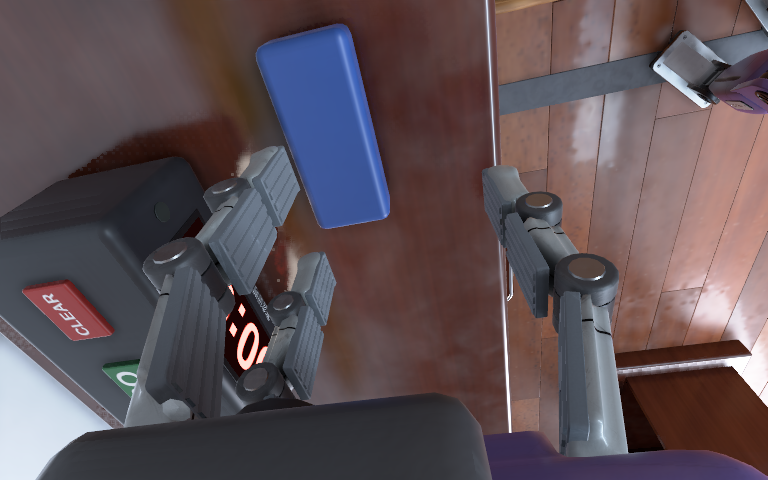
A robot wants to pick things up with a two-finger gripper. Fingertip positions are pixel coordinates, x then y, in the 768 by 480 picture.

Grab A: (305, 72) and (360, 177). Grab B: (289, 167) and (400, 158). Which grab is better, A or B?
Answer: B

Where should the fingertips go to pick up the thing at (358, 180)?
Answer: [[280, 140], [392, 117]]

